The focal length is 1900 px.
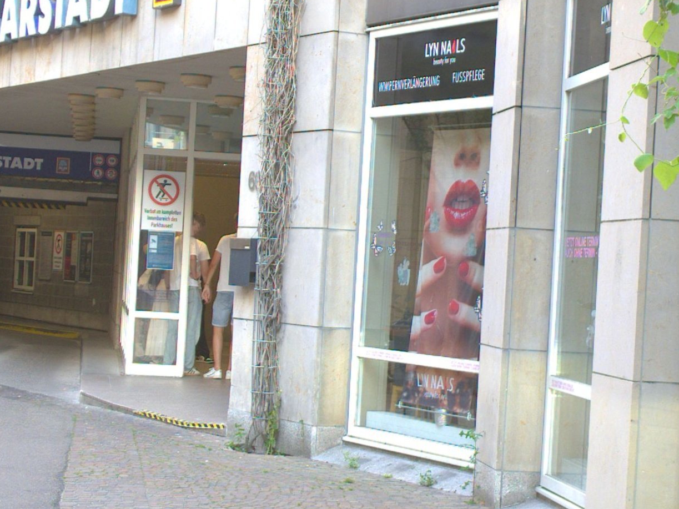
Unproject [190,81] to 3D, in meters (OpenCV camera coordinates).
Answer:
(-1.49, -1.71, 18.93)

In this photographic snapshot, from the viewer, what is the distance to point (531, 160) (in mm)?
11714

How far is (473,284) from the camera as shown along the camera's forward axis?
13.5 m

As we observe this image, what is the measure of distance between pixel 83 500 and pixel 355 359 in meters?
3.38

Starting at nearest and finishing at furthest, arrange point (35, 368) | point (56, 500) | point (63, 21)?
point (56, 500) < point (63, 21) < point (35, 368)

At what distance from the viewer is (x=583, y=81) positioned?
454 inches

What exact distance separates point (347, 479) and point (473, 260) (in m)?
1.79

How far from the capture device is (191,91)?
65.6 feet

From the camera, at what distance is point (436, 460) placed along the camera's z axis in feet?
44.2

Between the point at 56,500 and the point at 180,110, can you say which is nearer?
the point at 56,500

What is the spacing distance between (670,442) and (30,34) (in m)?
13.1

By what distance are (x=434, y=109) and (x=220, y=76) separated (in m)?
4.80

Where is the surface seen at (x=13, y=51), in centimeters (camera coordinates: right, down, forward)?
(-368, -227, 2144)

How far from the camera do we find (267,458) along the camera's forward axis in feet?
47.7

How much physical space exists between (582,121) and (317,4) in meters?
3.82

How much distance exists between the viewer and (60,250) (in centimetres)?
3431

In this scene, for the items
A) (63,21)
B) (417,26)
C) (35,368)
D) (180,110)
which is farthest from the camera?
(35,368)

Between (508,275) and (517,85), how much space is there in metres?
1.21

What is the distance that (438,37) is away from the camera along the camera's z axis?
13.6 meters

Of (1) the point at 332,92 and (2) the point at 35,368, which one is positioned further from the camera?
(2) the point at 35,368

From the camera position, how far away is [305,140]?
14857 mm

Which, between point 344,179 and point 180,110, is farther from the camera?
point 180,110

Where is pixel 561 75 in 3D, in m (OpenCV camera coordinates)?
(1.36, -1.09, 11.71)
